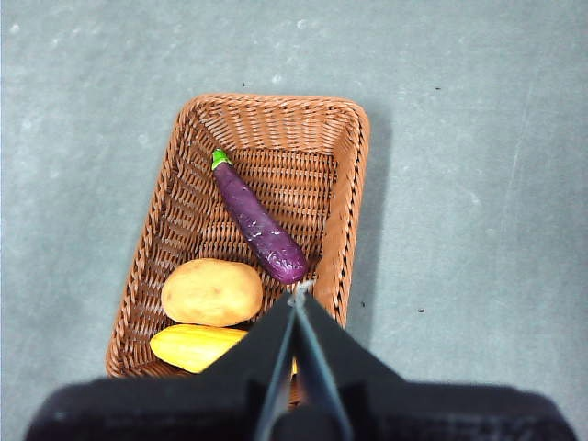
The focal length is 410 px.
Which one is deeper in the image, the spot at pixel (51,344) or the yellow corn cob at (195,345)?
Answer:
The spot at pixel (51,344), it's more distant.
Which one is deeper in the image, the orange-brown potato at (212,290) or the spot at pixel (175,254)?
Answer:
The spot at pixel (175,254), it's more distant.
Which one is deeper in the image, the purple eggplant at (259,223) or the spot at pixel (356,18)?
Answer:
The spot at pixel (356,18), it's more distant.
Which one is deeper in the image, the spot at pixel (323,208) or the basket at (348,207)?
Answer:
The spot at pixel (323,208), it's more distant.
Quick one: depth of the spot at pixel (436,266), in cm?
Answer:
The spot at pixel (436,266) sits about 39.4 cm away.
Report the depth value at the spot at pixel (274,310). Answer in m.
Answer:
Close to 0.109 m.
